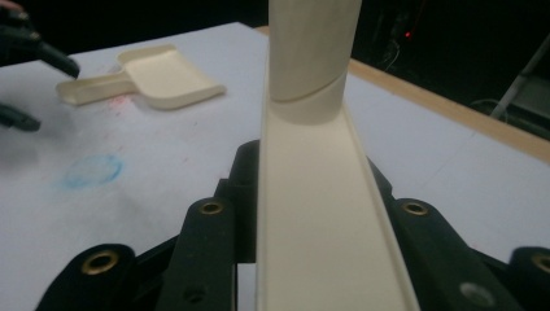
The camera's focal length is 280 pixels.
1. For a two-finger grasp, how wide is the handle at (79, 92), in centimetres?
Width-wise, the handle at (79, 92) comes in at 2.9 centimetres.
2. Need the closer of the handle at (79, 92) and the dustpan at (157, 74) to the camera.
Between the handle at (79, 92) and the dustpan at (157, 74), the one that comes first in depth is the handle.
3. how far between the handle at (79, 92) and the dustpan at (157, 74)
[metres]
In the real scene, the handle at (79, 92) and the dustpan at (157, 74) are separated by 0.110 metres, point to point.
